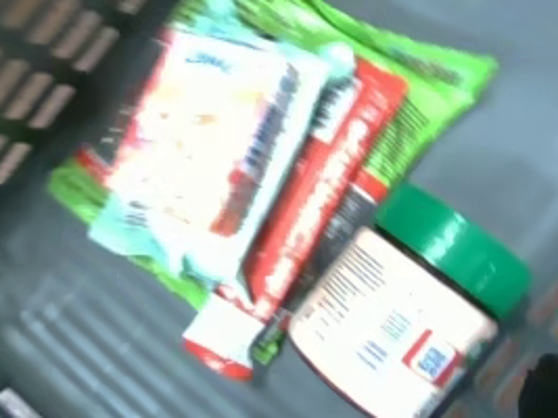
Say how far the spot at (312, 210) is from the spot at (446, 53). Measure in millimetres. 90 millimetres.
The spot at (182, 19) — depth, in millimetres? 326 millimetres.
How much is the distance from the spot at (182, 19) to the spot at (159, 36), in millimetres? 15 millimetres.
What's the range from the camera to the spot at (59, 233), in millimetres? 343 millimetres.
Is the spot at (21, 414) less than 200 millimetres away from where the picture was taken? No.
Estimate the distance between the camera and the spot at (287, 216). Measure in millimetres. 299 millimetres.
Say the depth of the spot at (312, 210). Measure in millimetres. 304 millimetres.
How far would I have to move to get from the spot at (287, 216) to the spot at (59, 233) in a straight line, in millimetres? 125 millimetres.
